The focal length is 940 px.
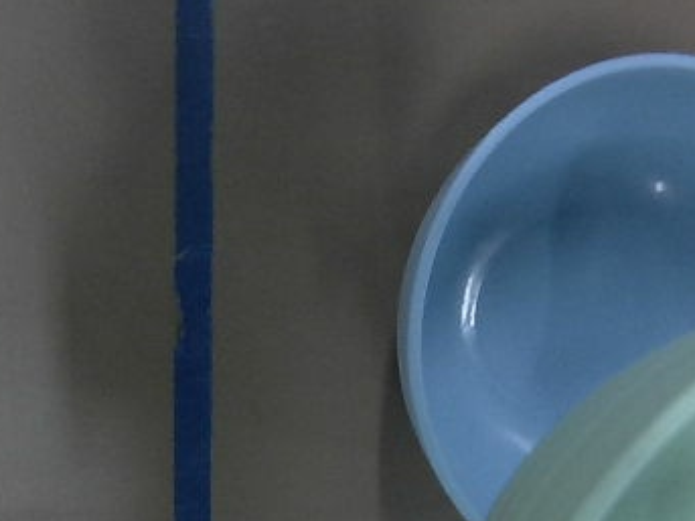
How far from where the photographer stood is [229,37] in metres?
0.258

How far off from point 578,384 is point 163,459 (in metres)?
0.122

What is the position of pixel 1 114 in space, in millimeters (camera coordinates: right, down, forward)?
(-87, -36, 242)

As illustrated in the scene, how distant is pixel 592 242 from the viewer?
0.273 metres

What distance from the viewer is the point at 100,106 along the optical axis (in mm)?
249

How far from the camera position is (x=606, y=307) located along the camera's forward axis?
0.907 ft

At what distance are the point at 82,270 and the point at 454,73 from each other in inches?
4.63

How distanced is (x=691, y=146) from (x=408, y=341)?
100 mm

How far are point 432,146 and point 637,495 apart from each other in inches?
5.38

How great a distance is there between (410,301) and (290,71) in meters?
0.080

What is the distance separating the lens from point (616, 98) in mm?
239

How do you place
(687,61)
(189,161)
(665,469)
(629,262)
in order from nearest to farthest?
(665,469) → (687,61) → (189,161) → (629,262)

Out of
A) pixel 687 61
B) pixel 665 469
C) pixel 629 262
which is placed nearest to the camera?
pixel 665 469

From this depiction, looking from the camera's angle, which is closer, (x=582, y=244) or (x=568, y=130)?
(x=568, y=130)

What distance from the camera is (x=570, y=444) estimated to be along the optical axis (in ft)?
0.441

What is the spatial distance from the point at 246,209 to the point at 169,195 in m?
0.021

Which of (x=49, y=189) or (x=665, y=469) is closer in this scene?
(x=665, y=469)

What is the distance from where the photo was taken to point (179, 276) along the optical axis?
0.255 meters

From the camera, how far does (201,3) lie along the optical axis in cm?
25.6

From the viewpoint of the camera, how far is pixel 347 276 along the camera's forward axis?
26.6cm

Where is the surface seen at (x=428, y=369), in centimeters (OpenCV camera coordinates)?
(2.2, 2.9, 24.9)

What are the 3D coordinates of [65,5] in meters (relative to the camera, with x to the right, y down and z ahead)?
(-0.071, -0.064, 0.247)

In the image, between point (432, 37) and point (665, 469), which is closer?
point (665, 469)
